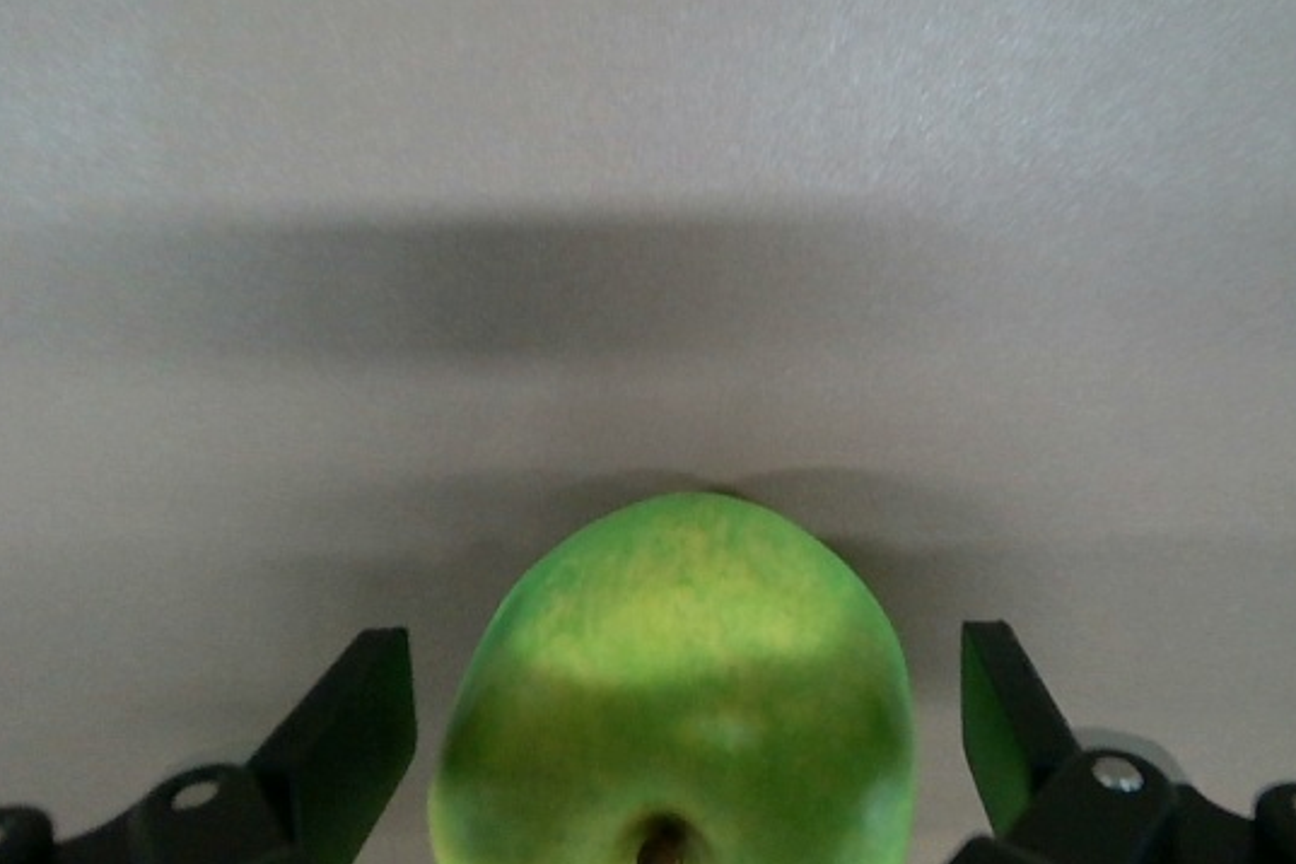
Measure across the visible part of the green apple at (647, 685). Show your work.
Real size ≈ 7.0 cm
Opposite edges: (464, 685), (908, 685)
Apparent size = 908 - 464 = 444 px
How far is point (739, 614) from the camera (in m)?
0.140
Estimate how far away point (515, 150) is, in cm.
18.3
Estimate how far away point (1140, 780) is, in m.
0.101
